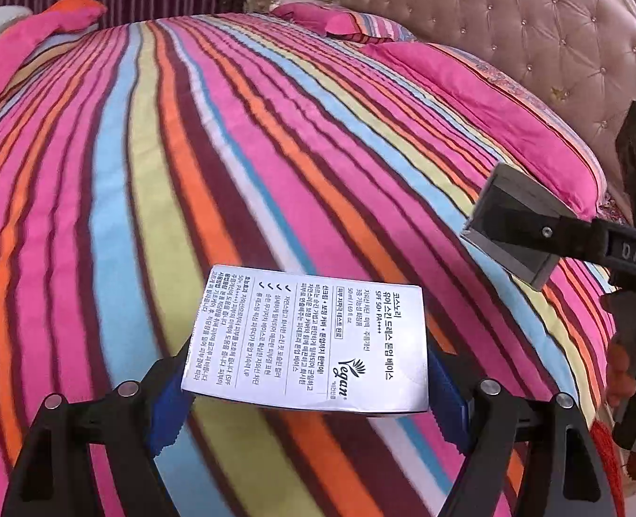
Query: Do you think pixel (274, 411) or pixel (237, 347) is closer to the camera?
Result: The nearer one is pixel (237, 347).
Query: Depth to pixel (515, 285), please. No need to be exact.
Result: The depth is 22 centimetres.
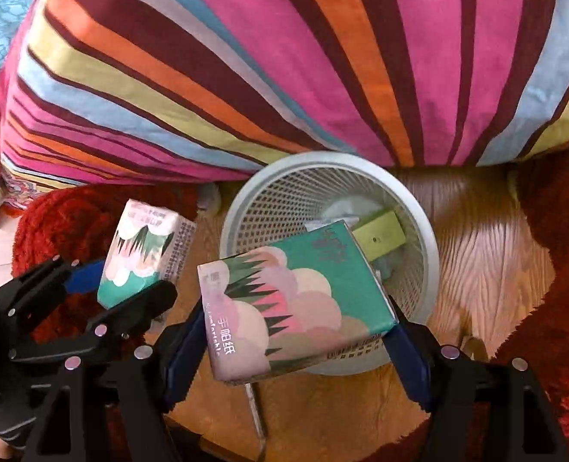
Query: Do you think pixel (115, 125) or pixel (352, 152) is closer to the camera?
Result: The nearer one is pixel (115, 125).
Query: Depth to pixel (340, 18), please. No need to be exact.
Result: The depth is 8 centimetres.
